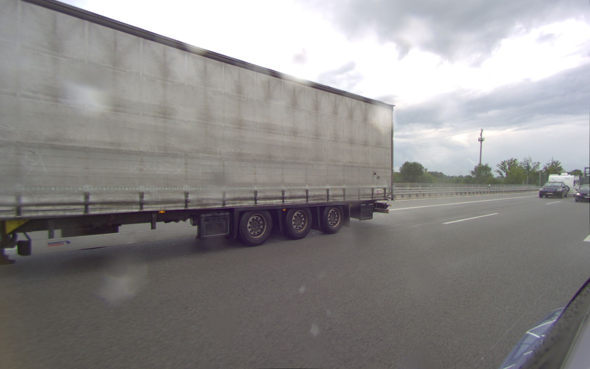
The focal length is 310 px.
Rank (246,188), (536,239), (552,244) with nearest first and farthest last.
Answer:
(246,188) → (552,244) → (536,239)

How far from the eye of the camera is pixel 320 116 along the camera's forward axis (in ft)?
26.6

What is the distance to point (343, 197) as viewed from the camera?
8.67 meters

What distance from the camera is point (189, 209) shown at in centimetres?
585

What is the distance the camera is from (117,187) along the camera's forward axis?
16.3ft

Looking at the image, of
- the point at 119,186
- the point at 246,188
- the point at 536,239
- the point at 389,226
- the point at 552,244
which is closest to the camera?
the point at 119,186

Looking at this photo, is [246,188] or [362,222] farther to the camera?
[362,222]

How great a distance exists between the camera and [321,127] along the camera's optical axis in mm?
8142

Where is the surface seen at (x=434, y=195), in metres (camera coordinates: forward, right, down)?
(28.88, 13.53, 1.32)

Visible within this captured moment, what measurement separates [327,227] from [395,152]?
405 cm

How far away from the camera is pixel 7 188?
161 inches

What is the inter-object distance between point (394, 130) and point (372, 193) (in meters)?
2.41

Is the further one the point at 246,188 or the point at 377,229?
the point at 377,229

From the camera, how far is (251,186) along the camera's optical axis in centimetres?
666

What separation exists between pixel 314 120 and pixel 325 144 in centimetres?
69

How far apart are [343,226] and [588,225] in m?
8.79

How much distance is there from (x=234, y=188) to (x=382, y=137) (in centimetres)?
574

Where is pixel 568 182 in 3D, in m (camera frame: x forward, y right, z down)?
(35.17, 32.03, 0.13)

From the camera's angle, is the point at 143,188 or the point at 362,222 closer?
the point at 143,188

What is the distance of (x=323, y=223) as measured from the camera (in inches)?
328

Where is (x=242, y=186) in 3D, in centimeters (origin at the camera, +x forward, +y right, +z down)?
(651, -104, 11)

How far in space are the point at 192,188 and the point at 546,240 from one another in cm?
854

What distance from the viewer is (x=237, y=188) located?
6.43m
